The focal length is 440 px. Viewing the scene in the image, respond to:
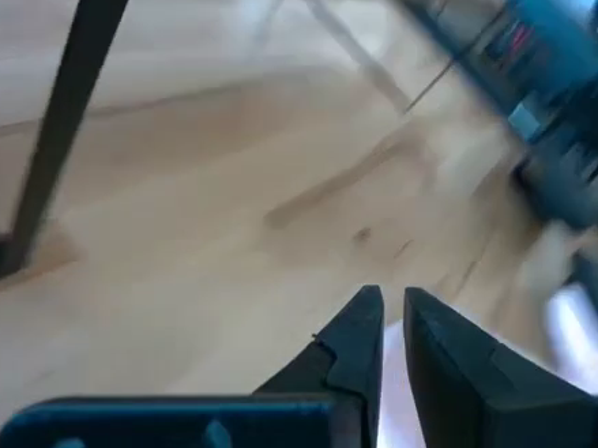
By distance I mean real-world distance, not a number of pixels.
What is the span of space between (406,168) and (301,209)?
0.155 m

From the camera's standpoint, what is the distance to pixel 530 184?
0.508 m

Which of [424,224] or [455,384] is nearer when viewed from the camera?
[455,384]

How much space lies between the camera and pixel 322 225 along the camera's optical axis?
0.292 metres

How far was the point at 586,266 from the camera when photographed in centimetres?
42.0

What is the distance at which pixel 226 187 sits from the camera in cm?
26.5

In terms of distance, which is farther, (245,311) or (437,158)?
(437,158)

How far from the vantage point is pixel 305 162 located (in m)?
0.321

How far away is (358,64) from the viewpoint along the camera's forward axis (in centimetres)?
47.5

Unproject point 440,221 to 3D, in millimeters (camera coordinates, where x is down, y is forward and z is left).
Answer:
(-2, 382, -127)

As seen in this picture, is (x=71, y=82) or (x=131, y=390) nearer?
(x=71, y=82)

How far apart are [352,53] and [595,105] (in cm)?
39.8

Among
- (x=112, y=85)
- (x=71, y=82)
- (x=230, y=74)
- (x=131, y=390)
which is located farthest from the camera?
(x=230, y=74)

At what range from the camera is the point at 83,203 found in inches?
8.35

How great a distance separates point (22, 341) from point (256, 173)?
156 mm

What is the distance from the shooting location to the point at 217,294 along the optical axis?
0.221 m

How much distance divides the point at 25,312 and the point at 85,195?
0.061m

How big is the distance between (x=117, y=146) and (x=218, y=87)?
0.327 feet

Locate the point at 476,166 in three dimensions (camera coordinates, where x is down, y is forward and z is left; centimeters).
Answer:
(-6.7, 49.6, -20.8)

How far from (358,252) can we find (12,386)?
19.7 centimetres

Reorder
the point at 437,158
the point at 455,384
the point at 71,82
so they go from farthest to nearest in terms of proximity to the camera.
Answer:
the point at 437,158, the point at 71,82, the point at 455,384

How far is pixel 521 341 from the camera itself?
34.2 cm

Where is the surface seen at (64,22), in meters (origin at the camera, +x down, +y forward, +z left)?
(-0.114, 0.267, 0.131)
